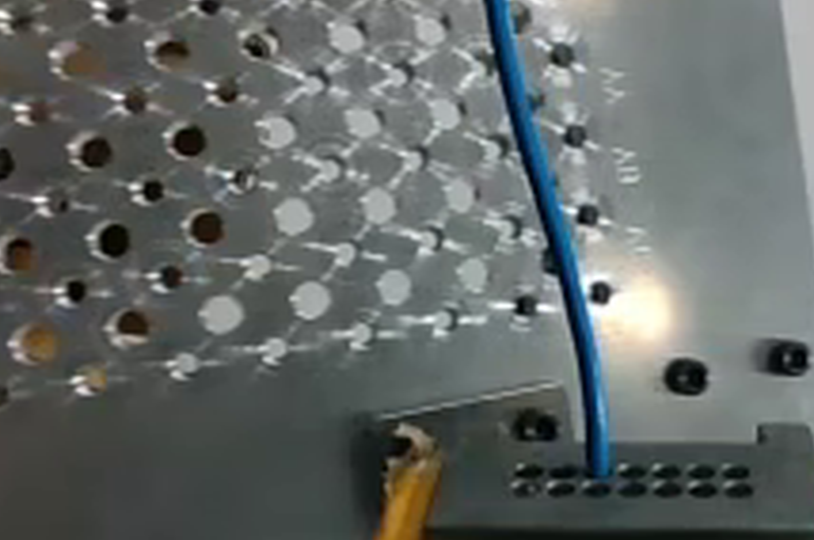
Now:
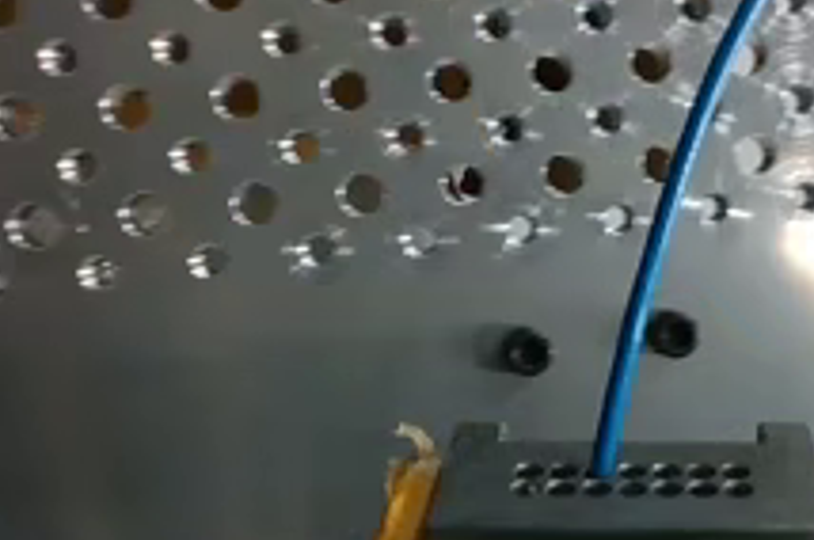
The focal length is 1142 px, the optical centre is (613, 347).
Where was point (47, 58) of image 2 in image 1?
out of view
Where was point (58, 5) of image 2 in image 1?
out of view
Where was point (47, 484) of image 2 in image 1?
out of view
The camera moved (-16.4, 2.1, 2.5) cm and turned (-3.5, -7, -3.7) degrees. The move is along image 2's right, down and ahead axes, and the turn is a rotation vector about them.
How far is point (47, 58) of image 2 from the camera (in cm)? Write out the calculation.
Match in image 1: out of view, so can't triangulate
Estimated depth ≈ 21.0 cm
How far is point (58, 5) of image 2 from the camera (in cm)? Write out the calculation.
Match in image 1: out of view, so can't triangulate
Estimated depth ≈ 21.0 cm
